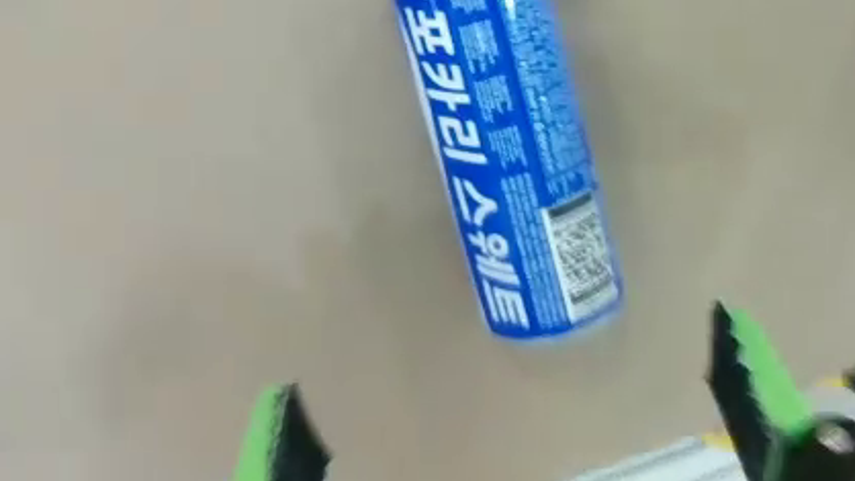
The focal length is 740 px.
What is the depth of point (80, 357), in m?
0.289
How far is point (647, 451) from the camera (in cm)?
31.2
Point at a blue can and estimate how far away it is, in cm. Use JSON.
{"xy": [477, 19], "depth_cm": 22.5}
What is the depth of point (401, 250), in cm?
28.9
